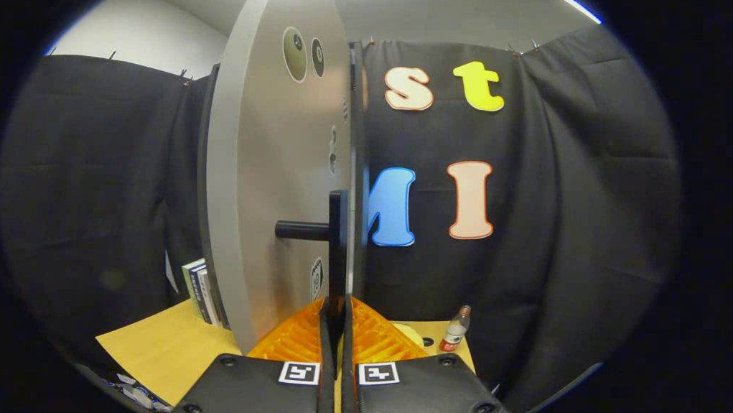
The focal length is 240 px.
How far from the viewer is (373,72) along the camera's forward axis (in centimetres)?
67.7

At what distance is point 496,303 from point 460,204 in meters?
0.413

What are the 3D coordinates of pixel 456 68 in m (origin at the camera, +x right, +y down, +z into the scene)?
(0.321, -0.528, 0.623)

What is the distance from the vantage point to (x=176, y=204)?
2.742 ft

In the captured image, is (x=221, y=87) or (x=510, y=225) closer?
(x=221, y=87)

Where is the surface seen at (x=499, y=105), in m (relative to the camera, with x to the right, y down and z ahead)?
(0.439, -0.366, 0.608)

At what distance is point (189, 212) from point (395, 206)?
885mm

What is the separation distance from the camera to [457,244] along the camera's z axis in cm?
66.6

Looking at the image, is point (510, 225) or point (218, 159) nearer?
point (218, 159)

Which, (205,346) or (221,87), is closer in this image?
(221,87)

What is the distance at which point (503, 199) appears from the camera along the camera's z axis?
2.062 ft

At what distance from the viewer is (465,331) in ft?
1.525

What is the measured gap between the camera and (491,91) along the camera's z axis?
0.608 meters

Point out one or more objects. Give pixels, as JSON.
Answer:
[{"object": "black bar handle", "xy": [337, 247]}, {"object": "shoe cabinet door", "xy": [278, 175]}, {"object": "small clear bottle", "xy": [456, 330]}, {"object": "wooden table", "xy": [163, 351]}, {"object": "short black post", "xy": [301, 230]}]

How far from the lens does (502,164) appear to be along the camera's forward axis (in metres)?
0.623

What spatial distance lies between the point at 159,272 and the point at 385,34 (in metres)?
1.596

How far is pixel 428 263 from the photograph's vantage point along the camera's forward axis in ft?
2.251

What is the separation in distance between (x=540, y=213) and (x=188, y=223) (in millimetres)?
1367
